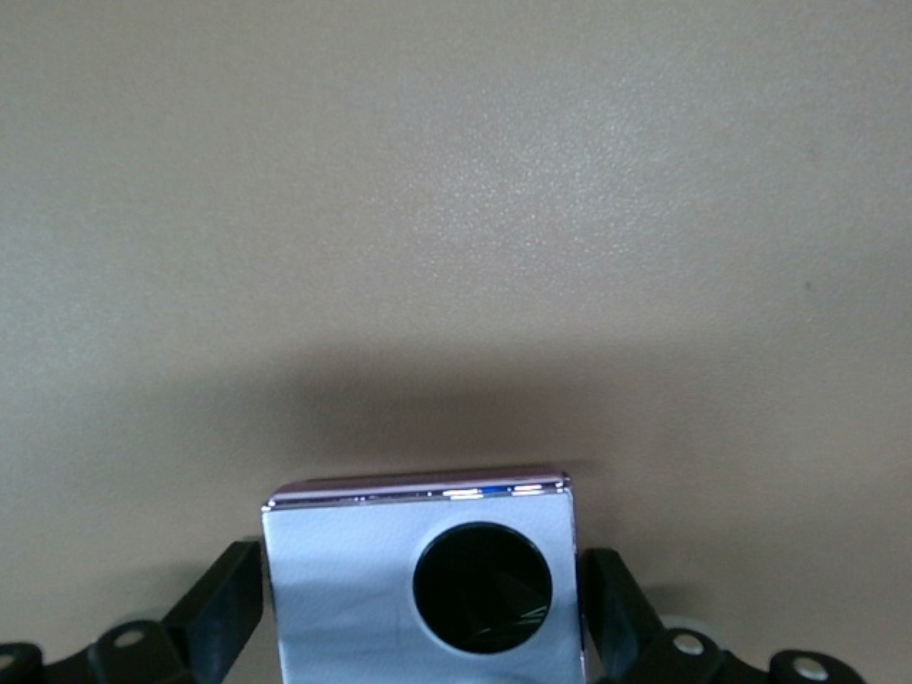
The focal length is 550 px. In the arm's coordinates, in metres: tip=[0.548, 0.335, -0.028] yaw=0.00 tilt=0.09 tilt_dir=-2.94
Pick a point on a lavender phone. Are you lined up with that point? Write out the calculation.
Lavender phone: at (344, 586)
Spot straight below the gripper: (425, 557)
Error right in the image: about -0.013 m
Error up in the image: about 0.010 m, after correcting for the viewing angle (in raw pixels, the point is below the landing spot)
Image right, in the arm's axes = (cos(yaw), sin(yaw)) = (cos(0.00), sin(0.00)) = (1.000, 0.000)
Image up, in the arm's axes = (-sin(yaw), cos(yaw)) = (0.000, 1.000)
Move = error right * image right + error up * image up = -0.013 * (1.000, 0.000) + 0.010 * (0.000, 1.000) = (-0.013, 0.010) m
Goal = tip + move = (0.548, 0.335) + (-0.013, 0.010) = (0.535, 0.345) m
Distance to move = sqrt((-0.013)^2 + 0.010^2) = 0.016 m
Lined up (within 0.02 m)? 0.016 < 0.02, so yes
